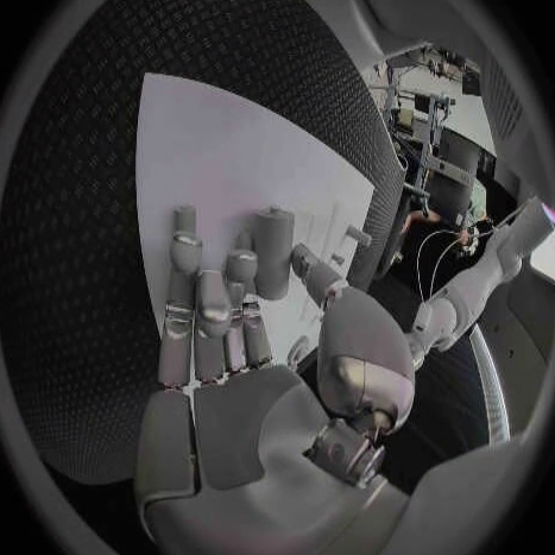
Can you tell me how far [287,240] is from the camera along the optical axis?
0.127 metres

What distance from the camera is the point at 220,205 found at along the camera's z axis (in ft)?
0.360

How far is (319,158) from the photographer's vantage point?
6.06 inches

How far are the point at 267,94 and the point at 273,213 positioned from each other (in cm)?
8.1

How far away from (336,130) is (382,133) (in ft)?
0.624

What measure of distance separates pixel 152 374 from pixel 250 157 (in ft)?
0.646

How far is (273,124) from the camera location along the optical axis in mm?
107

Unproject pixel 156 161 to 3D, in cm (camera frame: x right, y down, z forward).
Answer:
(-7.3, -5.6, 6.9)

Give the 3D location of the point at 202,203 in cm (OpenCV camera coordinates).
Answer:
(-5.3, -4.2, 10.1)

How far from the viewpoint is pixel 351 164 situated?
0.207 metres

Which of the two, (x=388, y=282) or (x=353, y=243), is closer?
(x=353, y=243)

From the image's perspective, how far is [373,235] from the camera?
1.415 ft

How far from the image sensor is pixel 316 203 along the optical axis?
181 millimetres

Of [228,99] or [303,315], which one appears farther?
[303,315]

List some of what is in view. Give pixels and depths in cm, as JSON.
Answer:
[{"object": "white board", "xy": [231, 145], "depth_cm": 9.5}]

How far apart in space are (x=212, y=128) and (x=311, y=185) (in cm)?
11.5

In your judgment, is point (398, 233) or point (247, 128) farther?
point (398, 233)

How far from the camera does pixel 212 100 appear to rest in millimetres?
73
